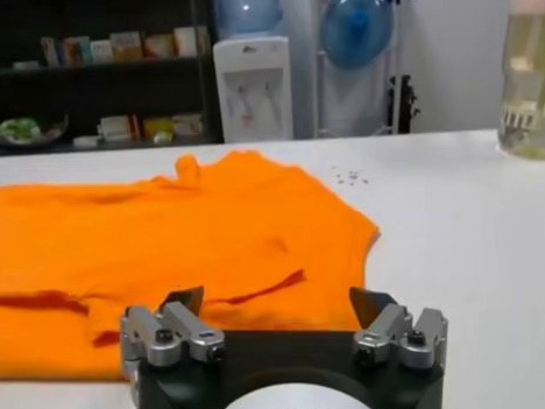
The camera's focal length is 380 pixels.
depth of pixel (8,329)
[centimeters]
approximately 27.0 cm
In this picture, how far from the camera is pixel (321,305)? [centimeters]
approximately 27.2 cm
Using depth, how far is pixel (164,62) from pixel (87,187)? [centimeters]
approximately 129.9 cm
